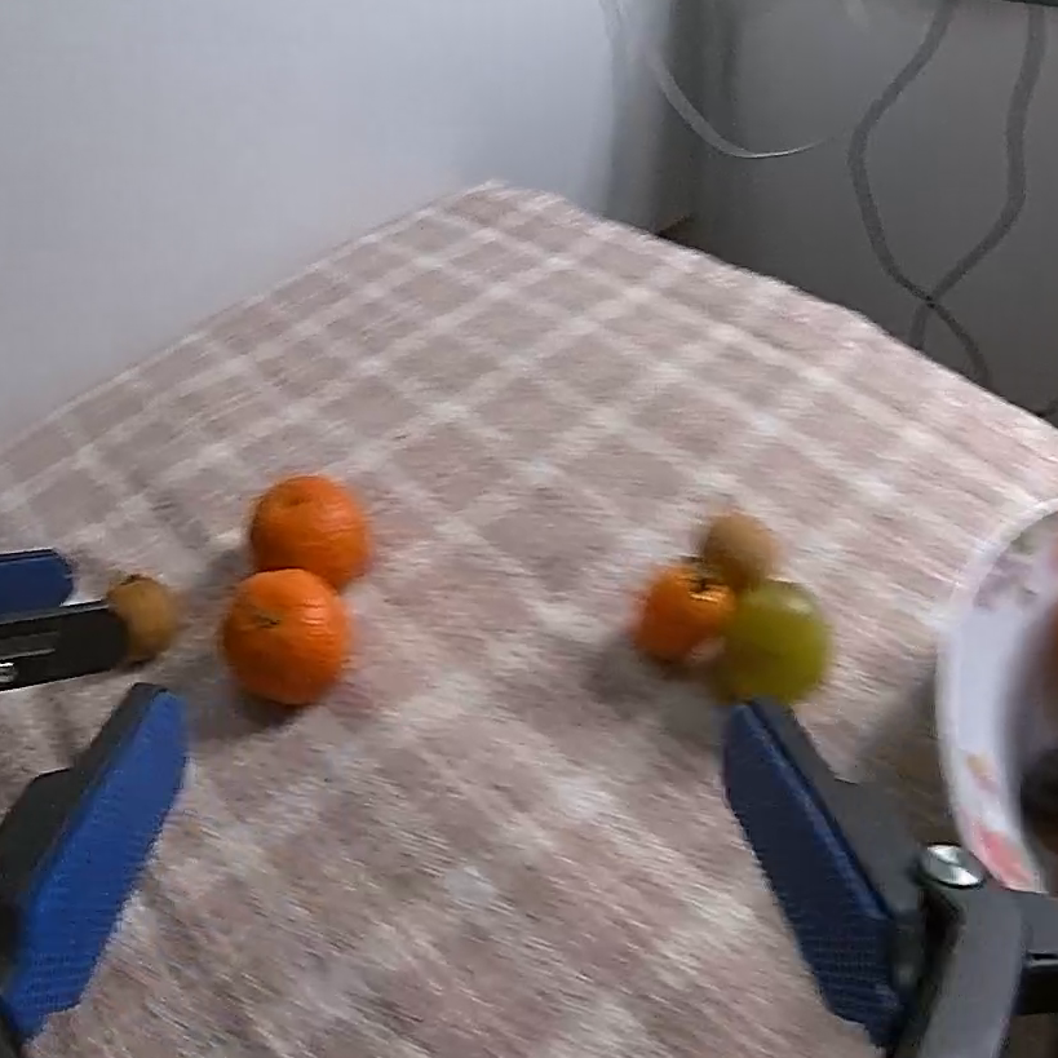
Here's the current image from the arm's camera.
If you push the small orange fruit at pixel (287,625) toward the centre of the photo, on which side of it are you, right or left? left
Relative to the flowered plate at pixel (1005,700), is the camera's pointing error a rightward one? no
